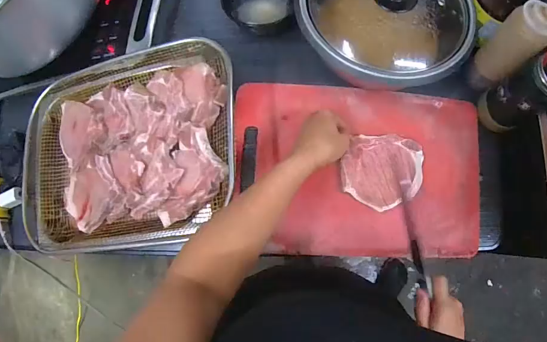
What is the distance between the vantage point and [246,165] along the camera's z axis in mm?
577

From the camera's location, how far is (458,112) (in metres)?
0.543

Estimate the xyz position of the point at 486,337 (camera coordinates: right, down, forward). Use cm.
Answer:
(83.2, 66.9, 118.8)

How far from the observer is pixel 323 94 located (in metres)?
0.561

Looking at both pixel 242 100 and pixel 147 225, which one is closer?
pixel 147 225

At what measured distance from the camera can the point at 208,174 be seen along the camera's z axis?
0.471 metres

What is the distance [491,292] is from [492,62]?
1.093 metres

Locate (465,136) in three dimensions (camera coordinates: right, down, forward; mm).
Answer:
(303, -63, 534)

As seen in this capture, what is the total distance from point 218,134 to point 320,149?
0.147m

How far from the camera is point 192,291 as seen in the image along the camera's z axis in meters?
0.294

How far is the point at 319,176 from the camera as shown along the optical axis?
1.832 feet

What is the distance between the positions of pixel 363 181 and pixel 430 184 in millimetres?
109

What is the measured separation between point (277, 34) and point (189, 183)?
1.002ft

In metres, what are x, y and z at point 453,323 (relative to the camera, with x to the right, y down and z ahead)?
(0.222, 0.192, 0.396)

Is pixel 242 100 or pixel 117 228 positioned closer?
pixel 117 228

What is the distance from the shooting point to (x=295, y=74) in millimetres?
637

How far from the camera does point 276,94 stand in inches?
22.54

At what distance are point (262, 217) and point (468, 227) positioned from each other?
344 mm

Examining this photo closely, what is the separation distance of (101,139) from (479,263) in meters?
1.302

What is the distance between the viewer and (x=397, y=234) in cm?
53.8
